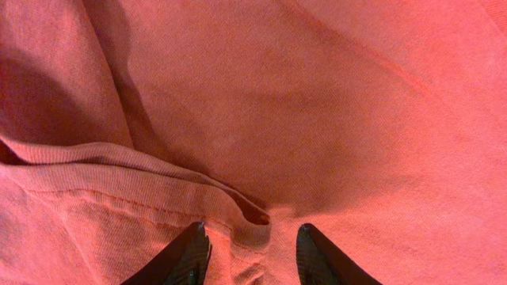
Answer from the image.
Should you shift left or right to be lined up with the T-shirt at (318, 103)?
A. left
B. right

B.

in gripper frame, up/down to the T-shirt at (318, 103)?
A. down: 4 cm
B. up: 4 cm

B.

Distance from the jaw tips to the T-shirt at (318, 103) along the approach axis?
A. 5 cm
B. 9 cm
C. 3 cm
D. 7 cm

C.

